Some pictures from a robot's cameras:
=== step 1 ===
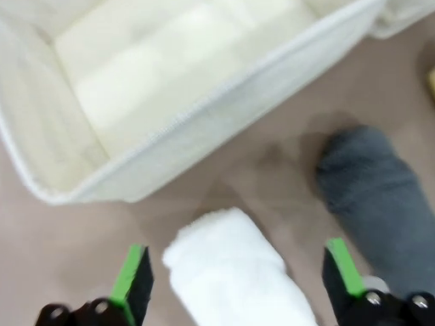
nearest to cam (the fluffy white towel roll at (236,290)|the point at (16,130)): The point at (16,130).
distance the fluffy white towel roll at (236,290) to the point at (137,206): 5 inches.
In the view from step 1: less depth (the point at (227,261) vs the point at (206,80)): The point at (227,261).
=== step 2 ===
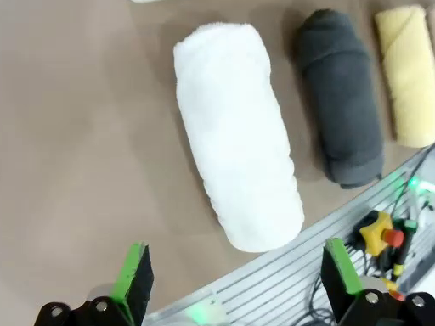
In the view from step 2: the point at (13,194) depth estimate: 10 inches.
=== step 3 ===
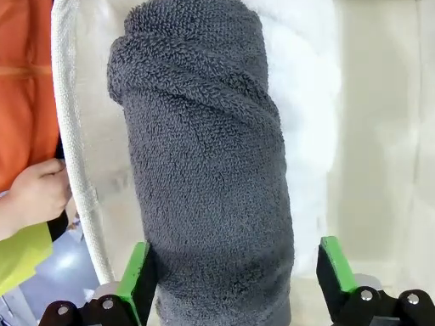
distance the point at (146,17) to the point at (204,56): 1 inch.
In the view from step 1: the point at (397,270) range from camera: 9 inches.
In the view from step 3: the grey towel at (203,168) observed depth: 5 inches.
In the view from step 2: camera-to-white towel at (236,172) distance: 10 inches.
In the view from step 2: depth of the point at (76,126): 10 inches.
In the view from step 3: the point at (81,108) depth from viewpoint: 7 inches.
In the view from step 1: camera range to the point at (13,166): 12 inches.
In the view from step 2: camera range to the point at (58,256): 11 inches.
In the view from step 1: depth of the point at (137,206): 12 inches.
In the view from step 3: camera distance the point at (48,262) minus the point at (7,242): 35 inches.
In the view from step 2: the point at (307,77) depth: 13 inches.
